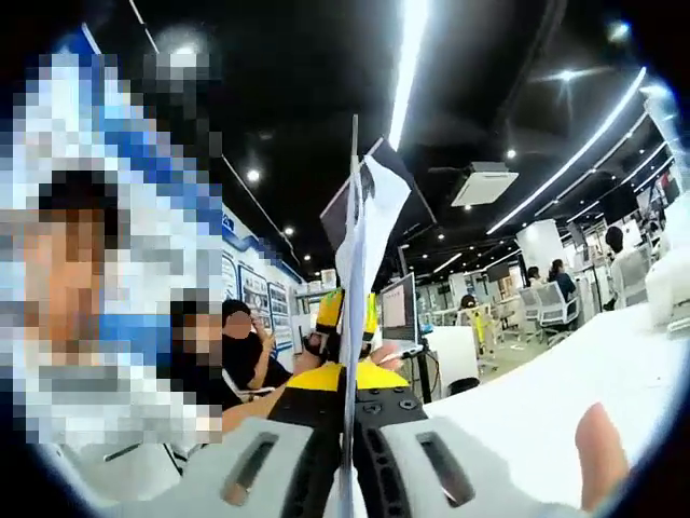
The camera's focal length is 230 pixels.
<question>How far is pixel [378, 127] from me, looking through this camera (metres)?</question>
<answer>About 2.131 m.</answer>
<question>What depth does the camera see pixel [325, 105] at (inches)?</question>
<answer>About 70.9 in.</answer>
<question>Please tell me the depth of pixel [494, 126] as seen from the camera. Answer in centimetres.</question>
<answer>About 199.9 cm.</answer>
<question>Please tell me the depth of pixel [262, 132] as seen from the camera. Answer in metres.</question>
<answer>About 1.976 m.</answer>
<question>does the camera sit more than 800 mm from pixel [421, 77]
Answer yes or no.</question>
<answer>Yes.</answer>
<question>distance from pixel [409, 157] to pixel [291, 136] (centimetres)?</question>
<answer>About 145.8 cm.</answer>
